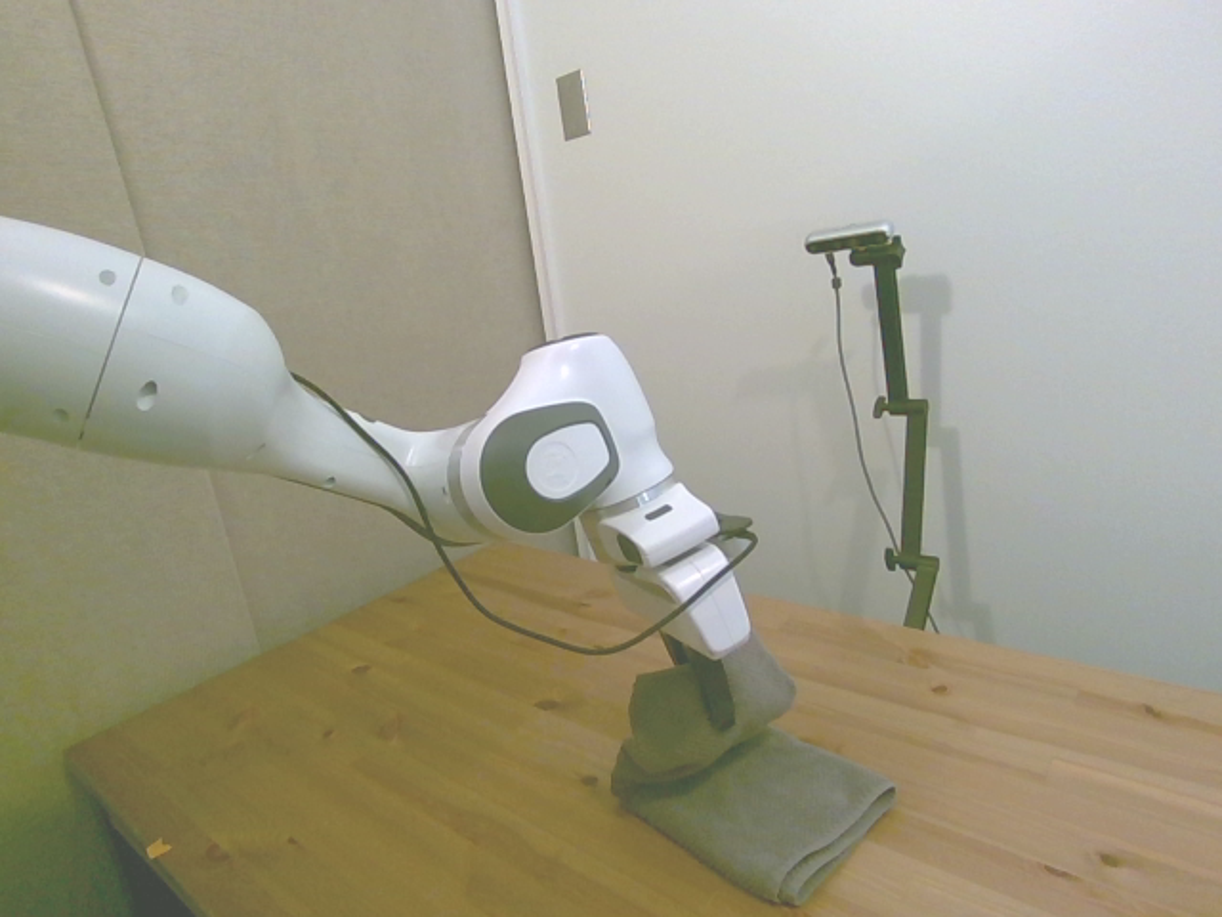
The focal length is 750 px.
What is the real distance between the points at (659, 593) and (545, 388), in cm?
18.5
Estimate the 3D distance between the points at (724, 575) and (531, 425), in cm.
17.4
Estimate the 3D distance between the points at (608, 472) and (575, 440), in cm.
3.6
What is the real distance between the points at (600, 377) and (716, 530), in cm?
14.2
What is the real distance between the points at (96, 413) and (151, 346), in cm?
4.3
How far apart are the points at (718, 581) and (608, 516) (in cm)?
9.9
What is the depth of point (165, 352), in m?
0.38
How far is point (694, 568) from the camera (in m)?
0.54
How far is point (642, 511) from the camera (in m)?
0.57
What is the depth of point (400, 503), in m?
0.58
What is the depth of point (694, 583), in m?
0.53
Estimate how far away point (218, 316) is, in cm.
40.2
